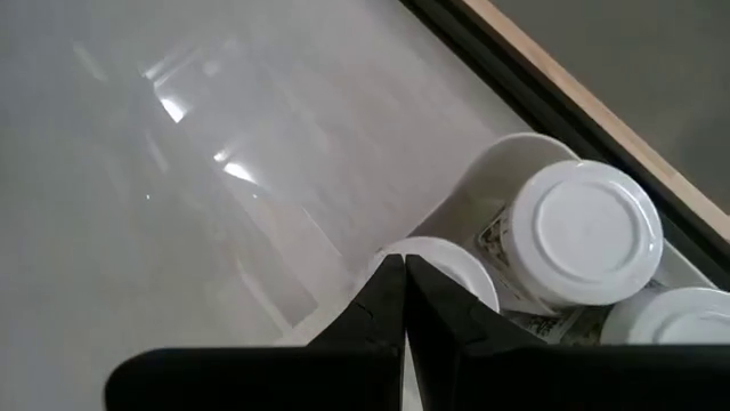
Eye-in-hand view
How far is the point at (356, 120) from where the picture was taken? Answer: 253 millimeters
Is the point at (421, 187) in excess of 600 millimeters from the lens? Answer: no
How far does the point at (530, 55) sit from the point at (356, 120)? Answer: 121 millimeters
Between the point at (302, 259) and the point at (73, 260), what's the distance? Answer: 162 millimeters
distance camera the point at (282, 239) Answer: 241 millimeters
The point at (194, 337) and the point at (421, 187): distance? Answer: 173 millimeters
